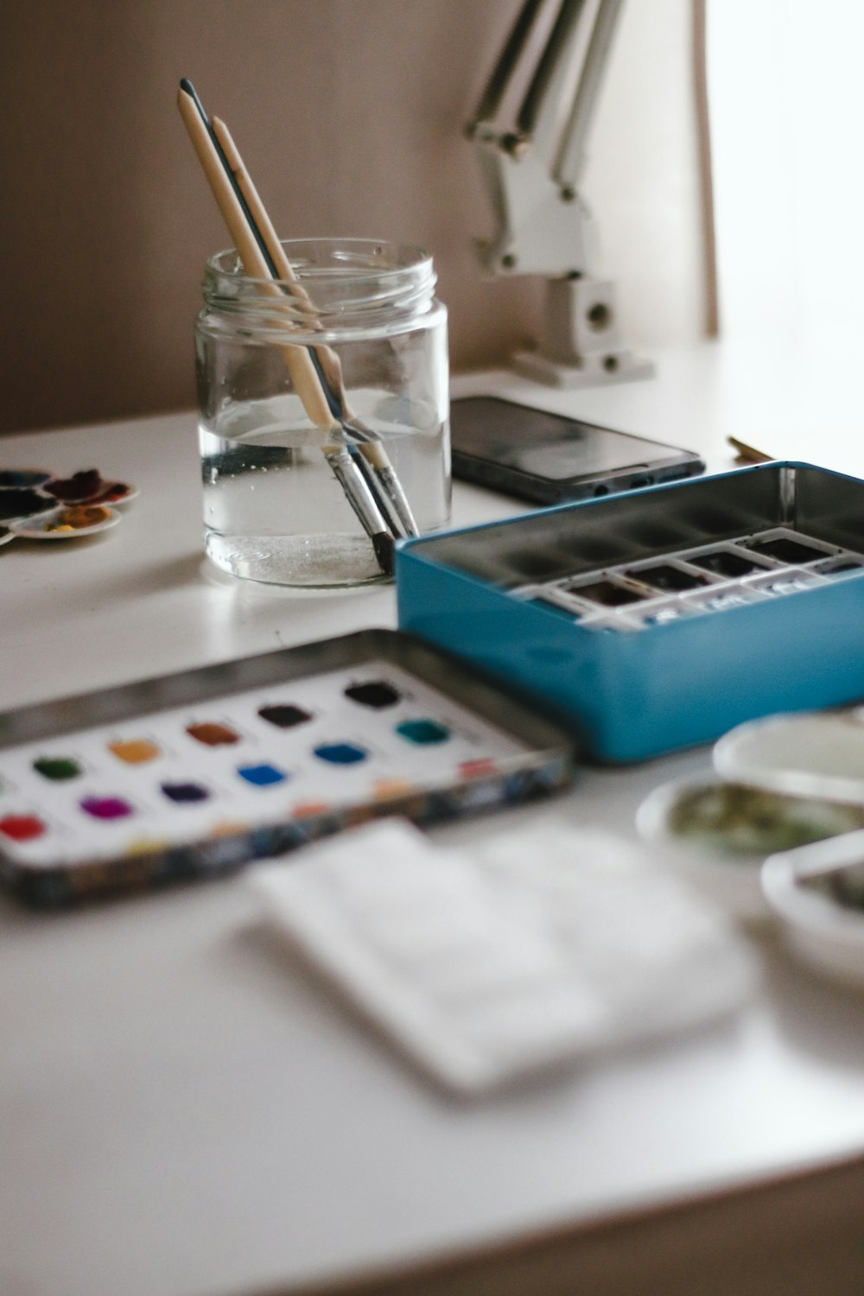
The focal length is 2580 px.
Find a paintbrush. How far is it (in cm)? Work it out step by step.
Pixel: (295, 354)
Endpoints: (181, 82), (391, 572)
Apparent span = sqrt((391 - 181)**2 + (572 - 82)**2) = 533 px
Actual span ~ 17.8 cm
Distance = focal length * actual span / apparent span = 2580 * 17.8 / 533 = 86.2 cm
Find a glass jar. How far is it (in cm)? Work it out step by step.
Pixel: (323, 412)
Endpoints: (305, 583), (341, 238)
Apparent span = sqrt((341 - 305)**2 + (583 - 238)**2) = 347 px
Actual span ~ 11.9 cm
Distance = focal length * actual span / apparent span = 2580 * 11.9 / 347 = 88.5 cm
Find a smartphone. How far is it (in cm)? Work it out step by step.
Pixel: (555, 454)
Endpoints: (452, 438), (701, 472)
Apparent span = sqrt((701 - 452)**2 + (472 - 438)**2) = 251 px
Actual span ~ 9.7 cm
Distance = focal length * actual span / apparent span = 2580 * 9.7 / 251 = 99.7 cm
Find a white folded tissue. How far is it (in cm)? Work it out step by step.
Pixel: (504, 943)
Endpoints: (267, 912), (752, 979)
Apparent span = sqrt((752 - 267)**2 + (979 - 912)**2) = 490 px
Actual span ~ 12.4 cm
Distance = focal length * actual span / apparent span = 2580 * 12.4 / 490 = 65.3 cm
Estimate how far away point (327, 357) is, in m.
0.870
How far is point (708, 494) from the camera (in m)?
0.842
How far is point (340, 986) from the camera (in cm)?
65.4
